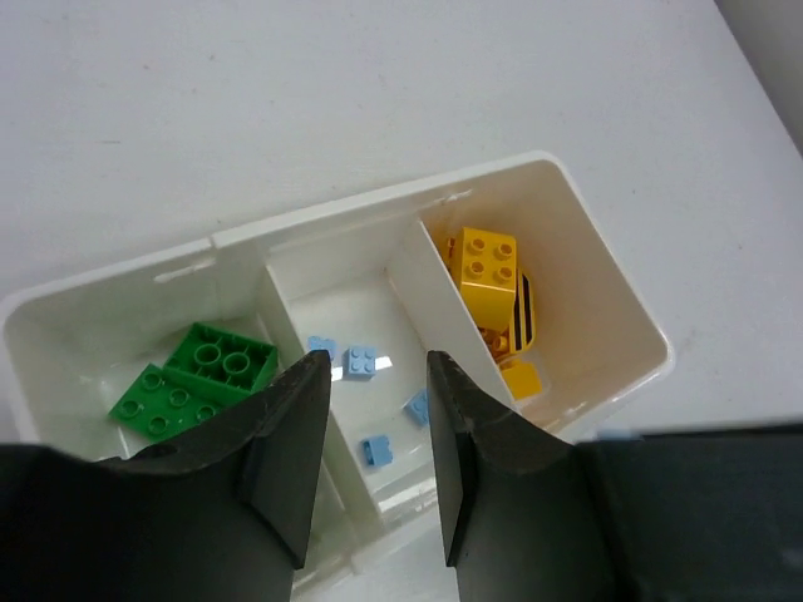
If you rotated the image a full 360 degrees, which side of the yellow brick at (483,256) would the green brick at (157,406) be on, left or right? left
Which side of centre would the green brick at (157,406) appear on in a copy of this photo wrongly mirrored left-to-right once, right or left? right
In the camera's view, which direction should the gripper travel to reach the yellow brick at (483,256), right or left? right
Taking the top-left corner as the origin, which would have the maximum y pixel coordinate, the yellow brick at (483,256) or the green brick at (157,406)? the green brick
